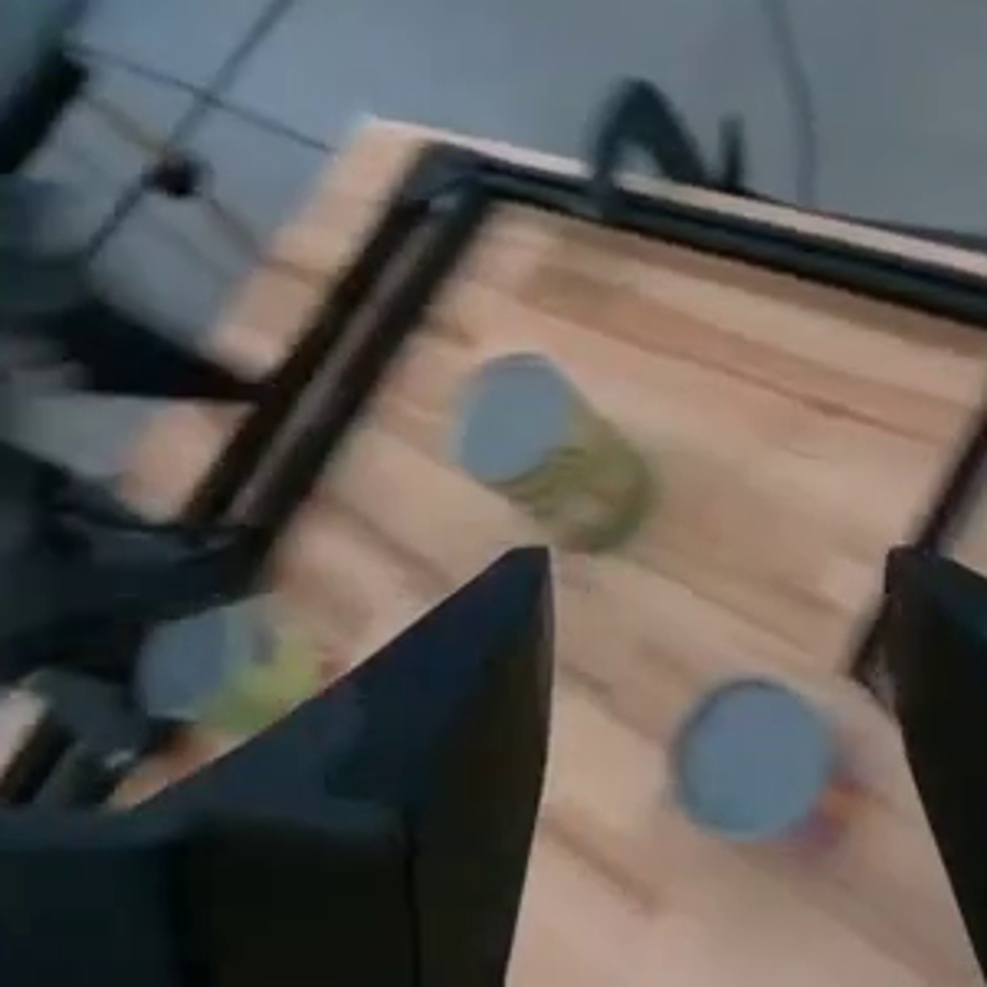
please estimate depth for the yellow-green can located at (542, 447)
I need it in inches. 19.2 in
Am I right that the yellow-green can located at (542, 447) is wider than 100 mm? No
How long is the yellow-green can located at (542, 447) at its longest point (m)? 0.116 m
